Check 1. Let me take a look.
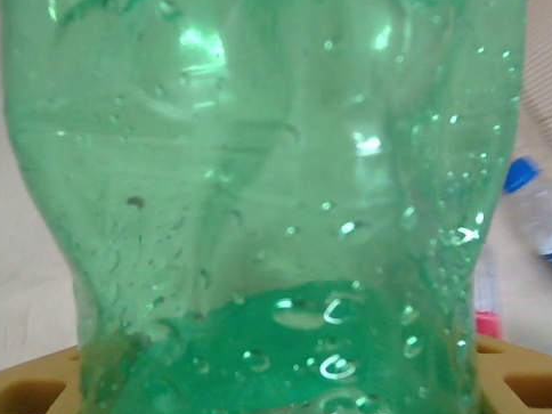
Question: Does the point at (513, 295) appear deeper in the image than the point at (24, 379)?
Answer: yes

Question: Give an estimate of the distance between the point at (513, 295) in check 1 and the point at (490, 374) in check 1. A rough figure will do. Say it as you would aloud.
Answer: thirty-four centimetres

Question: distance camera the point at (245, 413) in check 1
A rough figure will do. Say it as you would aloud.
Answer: four centimetres

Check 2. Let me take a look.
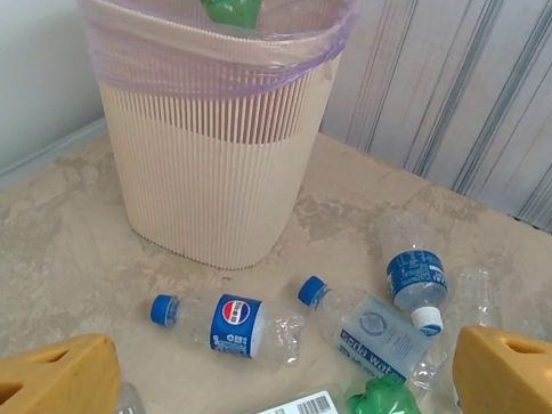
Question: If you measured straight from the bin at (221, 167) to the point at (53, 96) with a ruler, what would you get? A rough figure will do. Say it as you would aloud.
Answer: forty-five centimetres

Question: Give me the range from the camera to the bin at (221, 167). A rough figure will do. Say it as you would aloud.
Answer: forty-three centimetres

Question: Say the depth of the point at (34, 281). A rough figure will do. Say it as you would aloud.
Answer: fifty centimetres

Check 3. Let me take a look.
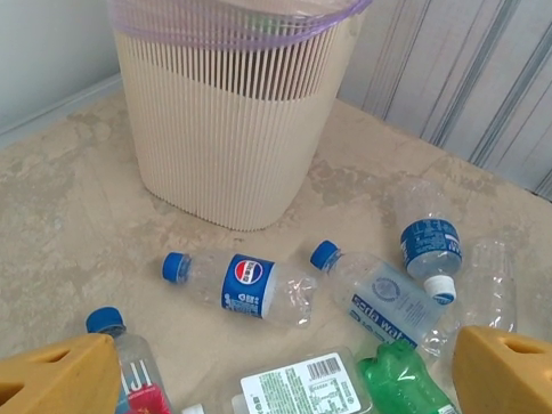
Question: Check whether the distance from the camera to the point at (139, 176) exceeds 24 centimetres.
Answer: yes

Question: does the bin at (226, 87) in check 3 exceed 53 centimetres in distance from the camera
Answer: no

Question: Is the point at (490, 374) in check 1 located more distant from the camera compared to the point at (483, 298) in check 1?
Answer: no

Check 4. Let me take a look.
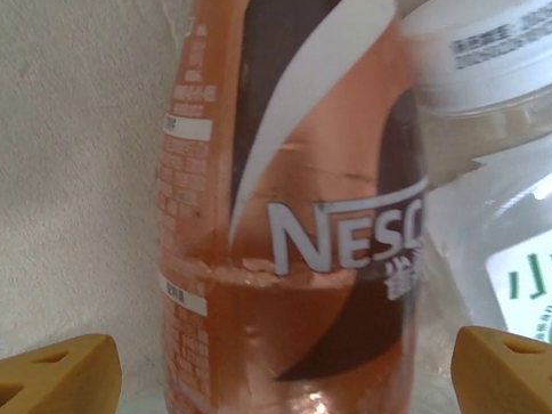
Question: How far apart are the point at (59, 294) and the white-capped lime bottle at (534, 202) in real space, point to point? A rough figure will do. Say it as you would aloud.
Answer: thirteen centimetres

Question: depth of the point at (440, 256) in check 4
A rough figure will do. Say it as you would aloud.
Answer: fourteen centimetres

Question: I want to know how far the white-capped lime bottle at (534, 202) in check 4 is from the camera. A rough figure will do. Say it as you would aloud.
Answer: nine centimetres

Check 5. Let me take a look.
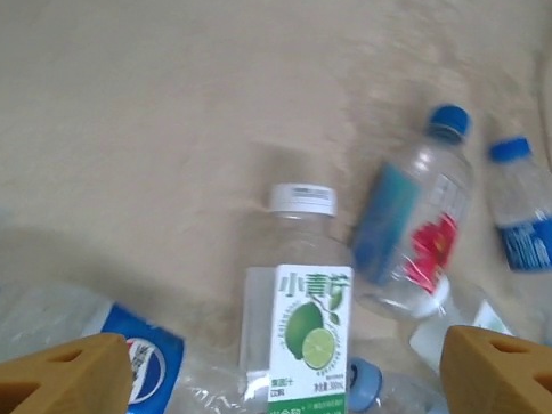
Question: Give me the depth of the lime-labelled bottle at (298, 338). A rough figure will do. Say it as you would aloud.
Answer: twenty-six centimetres

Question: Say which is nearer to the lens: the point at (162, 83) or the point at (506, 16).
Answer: the point at (162, 83)

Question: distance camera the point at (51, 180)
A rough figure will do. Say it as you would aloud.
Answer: twenty-three centimetres

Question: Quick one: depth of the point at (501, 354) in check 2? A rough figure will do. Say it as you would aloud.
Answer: eight centimetres

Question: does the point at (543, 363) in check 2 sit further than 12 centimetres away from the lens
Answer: no

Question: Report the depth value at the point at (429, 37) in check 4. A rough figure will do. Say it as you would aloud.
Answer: nine centimetres

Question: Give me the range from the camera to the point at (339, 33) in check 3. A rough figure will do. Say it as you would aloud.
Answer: thirty-five centimetres

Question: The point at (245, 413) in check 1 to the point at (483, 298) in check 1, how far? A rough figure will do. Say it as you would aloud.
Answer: twenty-eight centimetres

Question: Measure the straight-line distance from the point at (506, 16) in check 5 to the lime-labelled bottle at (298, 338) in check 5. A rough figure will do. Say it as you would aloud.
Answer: thirty-eight centimetres

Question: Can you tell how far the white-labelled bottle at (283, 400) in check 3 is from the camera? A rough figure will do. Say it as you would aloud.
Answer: thirty-seven centimetres

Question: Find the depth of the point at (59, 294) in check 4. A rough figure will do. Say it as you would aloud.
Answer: fourteen centimetres

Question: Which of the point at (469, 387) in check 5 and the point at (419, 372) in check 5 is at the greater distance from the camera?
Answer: the point at (419, 372) in check 5

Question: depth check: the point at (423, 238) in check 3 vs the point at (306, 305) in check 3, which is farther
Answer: the point at (423, 238) in check 3

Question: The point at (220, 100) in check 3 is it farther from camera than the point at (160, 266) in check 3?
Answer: no

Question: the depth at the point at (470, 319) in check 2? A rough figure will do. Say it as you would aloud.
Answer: forty-eight centimetres

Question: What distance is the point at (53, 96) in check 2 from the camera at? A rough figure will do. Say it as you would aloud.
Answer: seventy-two centimetres

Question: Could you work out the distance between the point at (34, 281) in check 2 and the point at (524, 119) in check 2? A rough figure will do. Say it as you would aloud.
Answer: seventy-one centimetres

